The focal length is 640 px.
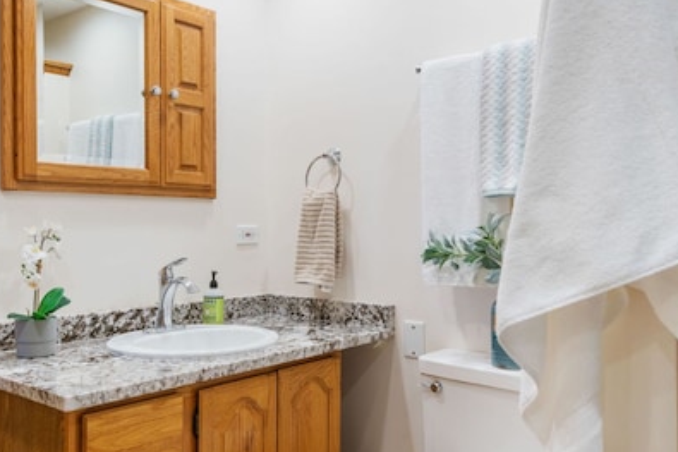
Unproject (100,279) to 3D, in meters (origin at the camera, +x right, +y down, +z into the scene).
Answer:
(-0.76, 0.17, 1.98)

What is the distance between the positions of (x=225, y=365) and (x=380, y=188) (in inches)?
36.9

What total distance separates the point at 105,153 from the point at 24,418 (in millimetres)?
882

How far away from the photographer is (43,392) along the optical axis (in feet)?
4.27

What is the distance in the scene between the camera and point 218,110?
2.39 metres

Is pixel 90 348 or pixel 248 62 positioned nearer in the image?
pixel 90 348

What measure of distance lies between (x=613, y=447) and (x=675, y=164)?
292 millimetres

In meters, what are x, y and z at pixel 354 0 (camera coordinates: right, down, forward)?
(0.05, -0.82, 2.36)

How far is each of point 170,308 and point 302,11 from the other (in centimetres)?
126

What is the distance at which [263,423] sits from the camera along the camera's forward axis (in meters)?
1.77

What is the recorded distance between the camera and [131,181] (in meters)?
2.05

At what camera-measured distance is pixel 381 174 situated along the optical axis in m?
2.28

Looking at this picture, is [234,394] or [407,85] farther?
[407,85]

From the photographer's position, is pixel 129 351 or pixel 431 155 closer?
pixel 129 351

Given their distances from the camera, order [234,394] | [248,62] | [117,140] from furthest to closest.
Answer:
[248,62] → [117,140] → [234,394]

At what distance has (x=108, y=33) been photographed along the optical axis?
2.02 metres

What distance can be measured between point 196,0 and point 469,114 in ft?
3.56

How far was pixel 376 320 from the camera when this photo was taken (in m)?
2.26

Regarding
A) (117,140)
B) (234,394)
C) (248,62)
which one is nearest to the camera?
(234,394)

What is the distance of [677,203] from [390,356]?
1775 mm

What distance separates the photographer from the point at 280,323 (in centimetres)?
233

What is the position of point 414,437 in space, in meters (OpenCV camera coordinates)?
(0.26, 0.72, 2.19)

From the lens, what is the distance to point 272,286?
2570 mm
